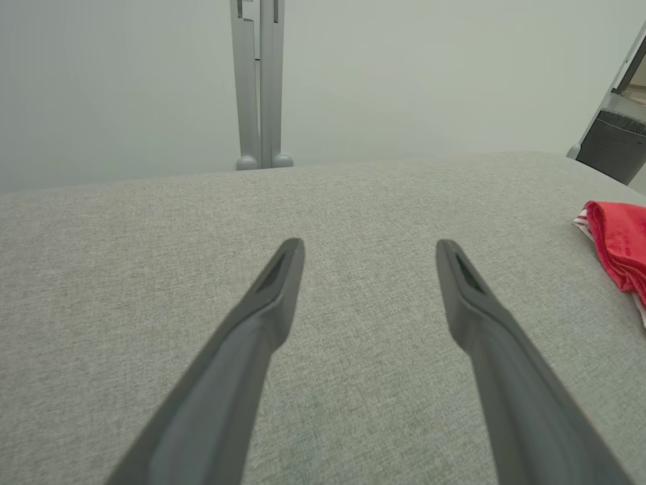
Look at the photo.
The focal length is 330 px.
Can you tell me whether the grey upright post at <267, 87> or the spot at pixel <110, 23> is closer to the camera?
The spot at pixel <110, 23>.
Can you tell me whether the spot at pixel <615, 235> or the dark bin at <619, 145> is closer to the camera?
The spot at pixel <615, 235>.
Can you tell me whether the spot at pixel <328, 42> or the spot at pixel <75, 254> is closer to the camera?
The spot at pixel <75, 254>.
Can you tell me whether the spot at pixel <519, 406> or the spot at pixel <103, 271> is closer to the camera?
The spot at pixel <519, 406>.
Need depth of the spot at pixel <350, 174> from the camera. Report lengths in millimeters.
It's about 368 millimeters away.
